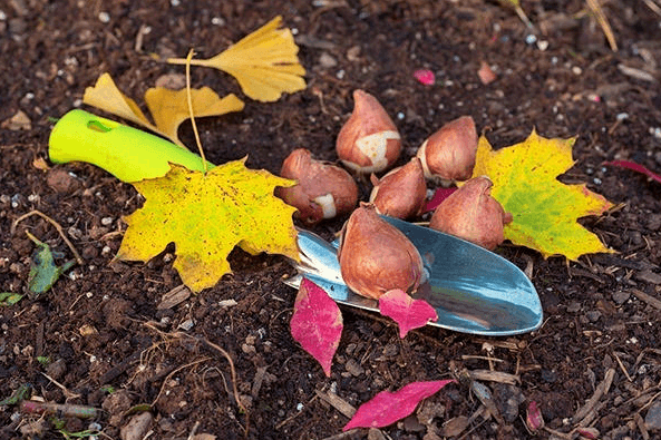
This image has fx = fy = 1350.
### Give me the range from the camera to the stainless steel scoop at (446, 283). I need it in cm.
71.4 cm.

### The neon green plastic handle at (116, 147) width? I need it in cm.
Probably around 2.9 cm.

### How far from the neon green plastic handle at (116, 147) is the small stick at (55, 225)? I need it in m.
It's about 0.057 m.

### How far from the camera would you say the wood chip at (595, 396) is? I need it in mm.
It's 683 mm away.

